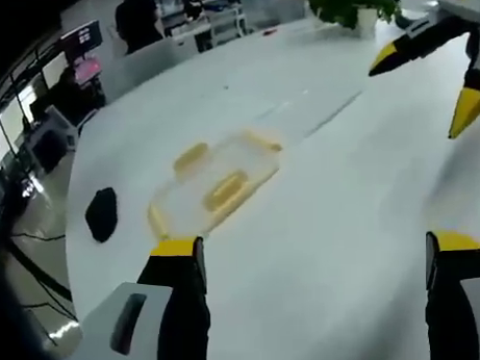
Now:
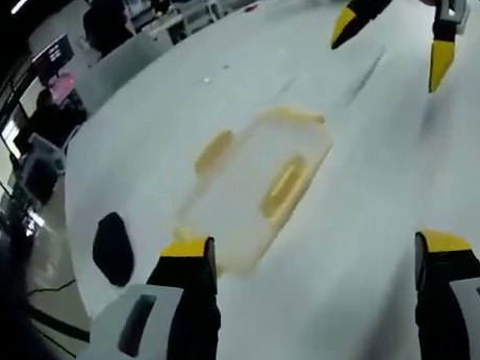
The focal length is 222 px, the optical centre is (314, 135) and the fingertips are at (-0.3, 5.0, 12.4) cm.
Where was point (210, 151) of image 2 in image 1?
[186, 157]
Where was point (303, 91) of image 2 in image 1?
[278, 118]
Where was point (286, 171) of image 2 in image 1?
[229, 179]
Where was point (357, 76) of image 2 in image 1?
[329, 111]
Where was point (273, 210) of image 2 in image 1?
[216, 207]
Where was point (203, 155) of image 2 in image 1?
[180, 159]
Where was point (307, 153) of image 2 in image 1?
[252, 173]
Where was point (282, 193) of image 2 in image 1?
[224, 196]
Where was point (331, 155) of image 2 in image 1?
[275, 177]
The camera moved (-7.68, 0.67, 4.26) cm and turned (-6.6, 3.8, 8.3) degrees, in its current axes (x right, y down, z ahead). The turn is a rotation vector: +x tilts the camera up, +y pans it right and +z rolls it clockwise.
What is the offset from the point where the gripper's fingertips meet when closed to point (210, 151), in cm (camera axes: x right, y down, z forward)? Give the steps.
Match in image 1: (186, 157)
Lens distortion: too large to triangulate
Estimated depth ≈ 21.4 cm
Right of the camera ≈ -10.9 cm
Down from the camera ≈ 1.7 cm
From the fingertips = (right, down, depth) − fingertips = (-10.9, 1.7, 21.4) − (-0.3, 5.0, 12.4) = (-10.6, -3.3, 9.0) cm
Is that point where the fingertips would close? no
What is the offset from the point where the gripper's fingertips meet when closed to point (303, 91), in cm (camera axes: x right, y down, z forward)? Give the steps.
Match in image 1: (278, 118)
Lens distortion: small
With the camera's turn undone = (278, 118) rotated by (6.6, -3.8, -8.3) degrees = (258, 98)
Parallax in x = 258 − 303 = -45 px
Pixels from centre = 258 − 314 = -56 px
Depth = (focal length × move right − pixels from centre × move ahead) ÷ parallax = (222 × (-7.68) − (-56) × 4.26) ÷ (-45) = (-1704.96 − (-238.56)) ÷ (-45) = -1466.4 ÷ (-45) = 32.6 cm
Right of the camera = (x − centre x) × depth ÷ focal length = (303 − 314) × 32.6 ÷ 222 = -1.6 cm
Down from the camera = (y − centre y) × depth ÷ focal length = (91 − 135) × 32.6 ÷ 222 = -6.5 cm
From the fingertips = (right, down, depth) − fingertips = (-1.6, -6.5, 32.6) − (-0.3, 5.0, 12.4) = (-1.3, -11.5, 20.2) cm
Is that point where the fingertips would close? no
